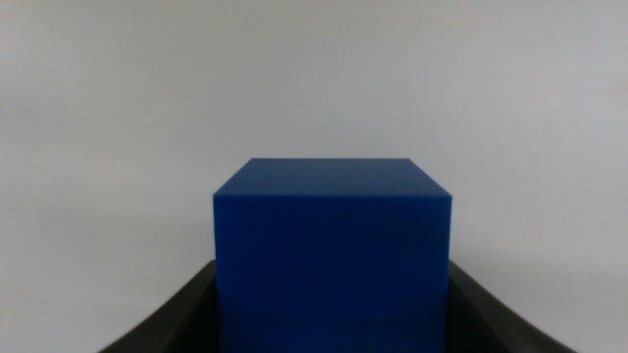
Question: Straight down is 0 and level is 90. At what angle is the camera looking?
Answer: 6 degrees

